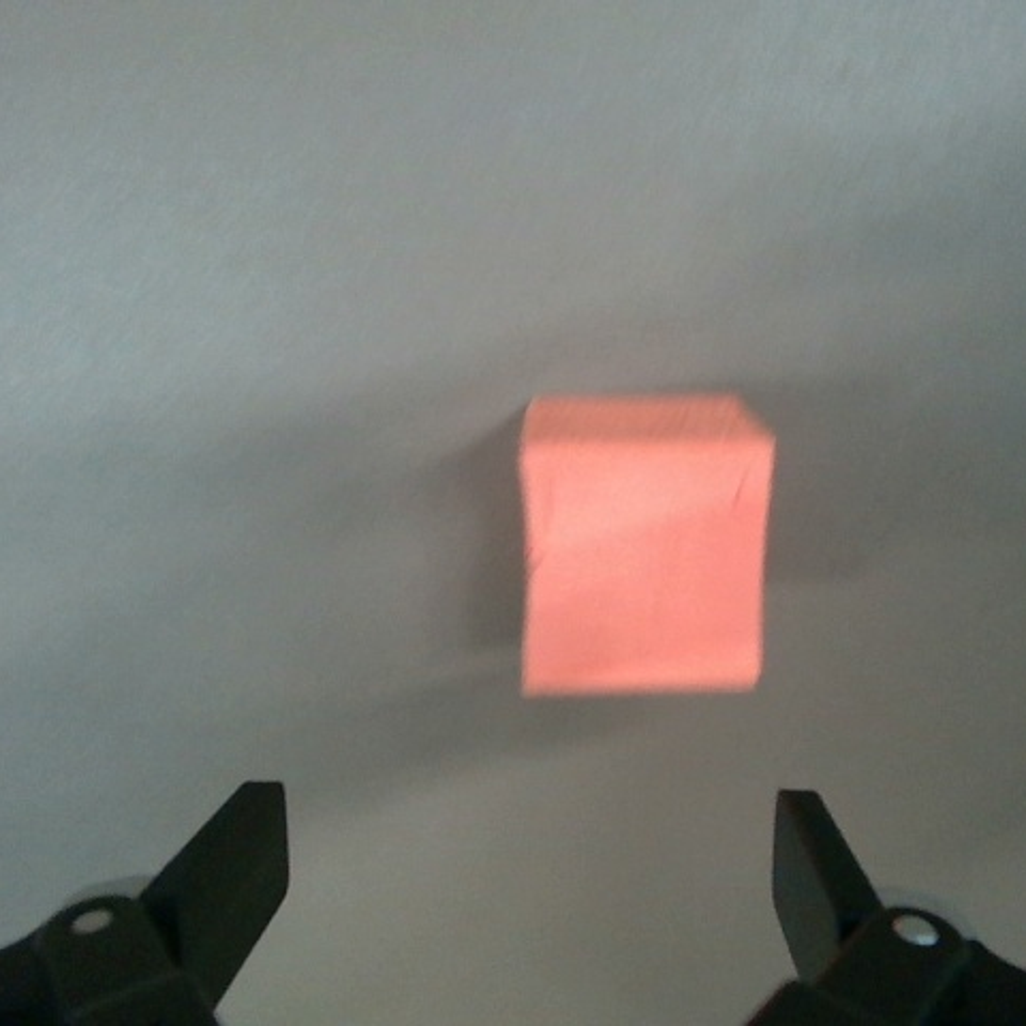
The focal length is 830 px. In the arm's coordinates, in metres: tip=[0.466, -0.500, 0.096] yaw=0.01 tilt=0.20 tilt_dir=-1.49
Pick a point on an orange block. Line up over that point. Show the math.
Orange block: at (646, 486)
Spot straight below the gripper: (545, 626)
Gap right in the image ≈ 0.027 m
Gap up in the image ≈ 0.060 m
Image right, in the arm's axes = (cos(yaw), sin(yaw)) = (cos(0.01), sin(0.01)) = (1.000, 0.010)
Image up, in the arm's axes = (-sin(yaw), cos(yaw)) = (-0.010, 1.000)
Move = gap right × image right + gap up × image up = 0.027 × (1.000, 0.010) + 0.060 × (-0.010, 1.000) = (0.026, 0.060) m
New position = tip + move = (0.466, -0.500) + (0.026, 0.060) = (0.492, -0.440) m
Distance to move = √(0.026² + 0.060²) = 0.065 m
Lined up to begin with (within 0.02 m)? 0.065 ≥ 0.02, so no
